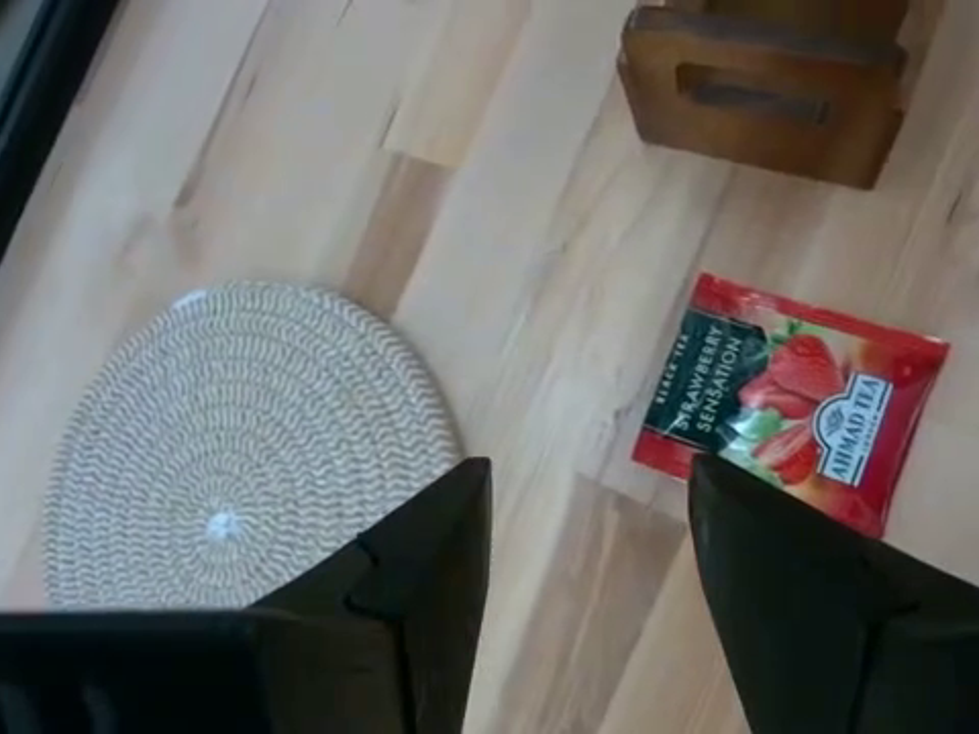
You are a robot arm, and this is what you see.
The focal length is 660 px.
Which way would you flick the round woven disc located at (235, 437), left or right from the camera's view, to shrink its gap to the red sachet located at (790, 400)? right
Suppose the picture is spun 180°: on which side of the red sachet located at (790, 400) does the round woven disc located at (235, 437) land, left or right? right
